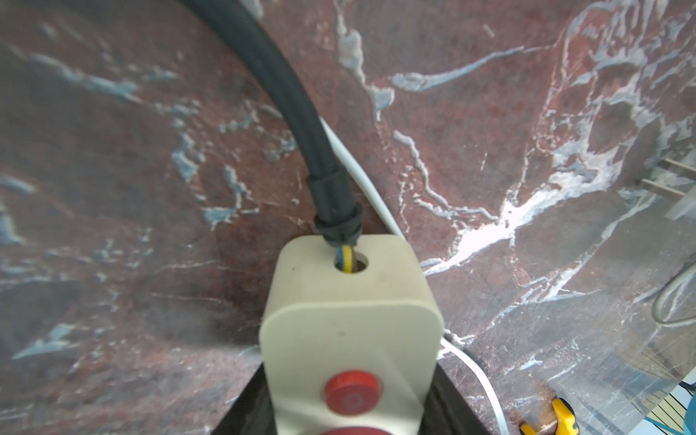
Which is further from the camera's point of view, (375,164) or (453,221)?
(453,221)

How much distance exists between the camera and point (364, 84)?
0.222 feet

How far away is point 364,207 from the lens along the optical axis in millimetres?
84

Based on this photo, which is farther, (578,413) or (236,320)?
(578,413)

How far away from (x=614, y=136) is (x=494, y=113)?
0.231 ft

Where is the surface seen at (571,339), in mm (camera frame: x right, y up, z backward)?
(169, -86, -183)

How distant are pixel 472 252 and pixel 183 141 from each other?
0.114 m

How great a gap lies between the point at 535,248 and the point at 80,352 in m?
0.185

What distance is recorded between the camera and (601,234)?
5.38 inches

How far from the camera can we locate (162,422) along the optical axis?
95 mm

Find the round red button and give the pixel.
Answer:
[352,392]

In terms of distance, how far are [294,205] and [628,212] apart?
0.602 feet

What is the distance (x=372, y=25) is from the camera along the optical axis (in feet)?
0.205

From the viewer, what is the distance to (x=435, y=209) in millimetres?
93

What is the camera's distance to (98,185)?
5.9 centimetres

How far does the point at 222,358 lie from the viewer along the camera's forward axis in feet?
0.301

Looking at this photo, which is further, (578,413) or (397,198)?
(578,413)

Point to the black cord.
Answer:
[286,94]

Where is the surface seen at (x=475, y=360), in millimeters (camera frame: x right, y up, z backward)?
(80, -84, -152)
